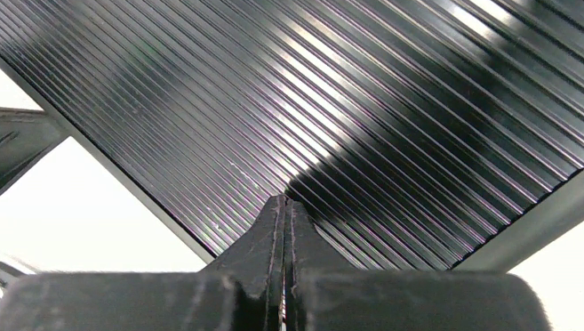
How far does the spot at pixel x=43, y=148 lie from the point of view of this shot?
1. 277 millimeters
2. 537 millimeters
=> 1.
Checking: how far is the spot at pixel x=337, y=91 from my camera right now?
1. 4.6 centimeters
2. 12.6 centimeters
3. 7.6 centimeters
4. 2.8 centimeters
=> 2.
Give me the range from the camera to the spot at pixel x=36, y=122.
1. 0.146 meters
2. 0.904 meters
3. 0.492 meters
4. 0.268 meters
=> 4.
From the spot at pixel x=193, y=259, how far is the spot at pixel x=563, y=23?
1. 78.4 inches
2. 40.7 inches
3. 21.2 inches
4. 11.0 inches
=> 4.
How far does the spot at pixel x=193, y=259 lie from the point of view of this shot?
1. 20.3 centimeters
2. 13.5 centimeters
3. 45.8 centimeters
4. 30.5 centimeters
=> 4.
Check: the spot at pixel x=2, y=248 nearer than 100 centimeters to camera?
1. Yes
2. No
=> 1.
